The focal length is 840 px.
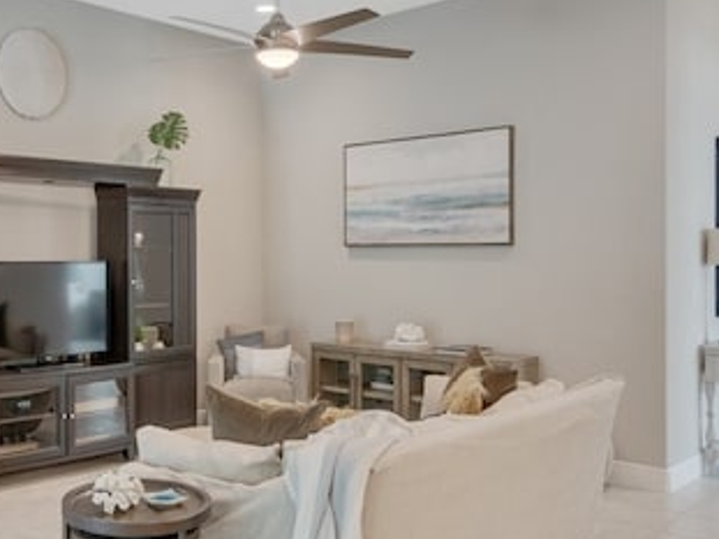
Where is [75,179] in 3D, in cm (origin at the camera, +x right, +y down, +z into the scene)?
(-190, -60, 538)

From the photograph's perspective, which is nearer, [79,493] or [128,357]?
[79,493]

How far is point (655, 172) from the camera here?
212 inches

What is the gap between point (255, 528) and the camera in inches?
105

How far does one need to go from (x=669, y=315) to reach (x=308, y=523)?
3523 millimetres

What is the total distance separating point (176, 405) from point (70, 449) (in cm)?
93

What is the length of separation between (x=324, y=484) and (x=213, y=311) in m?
4.59

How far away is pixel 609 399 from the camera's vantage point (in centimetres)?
399

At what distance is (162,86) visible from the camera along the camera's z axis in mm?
6475

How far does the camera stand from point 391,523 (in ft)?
8.73

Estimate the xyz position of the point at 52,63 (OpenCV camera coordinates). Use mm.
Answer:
(-2168, -1454, 5631)

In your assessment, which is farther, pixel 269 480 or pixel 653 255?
pixel 653 255

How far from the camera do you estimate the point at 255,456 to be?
279 cm

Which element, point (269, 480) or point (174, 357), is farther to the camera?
point (174, 357)

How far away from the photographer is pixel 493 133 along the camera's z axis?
6021 mm

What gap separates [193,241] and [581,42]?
2962 mm

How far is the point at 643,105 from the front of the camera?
541 cm

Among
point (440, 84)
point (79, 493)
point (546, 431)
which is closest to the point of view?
point (79, 493)

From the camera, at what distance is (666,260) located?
17.6ft

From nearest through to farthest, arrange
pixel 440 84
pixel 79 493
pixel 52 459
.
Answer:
pixel 79 493 < pixel 52 459 < pixel 440 84

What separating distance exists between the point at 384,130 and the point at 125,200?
2.11 meters

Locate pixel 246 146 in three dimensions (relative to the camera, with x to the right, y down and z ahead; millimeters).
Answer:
(-998, -1066, 7214)

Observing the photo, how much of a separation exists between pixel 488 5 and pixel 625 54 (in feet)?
3.47
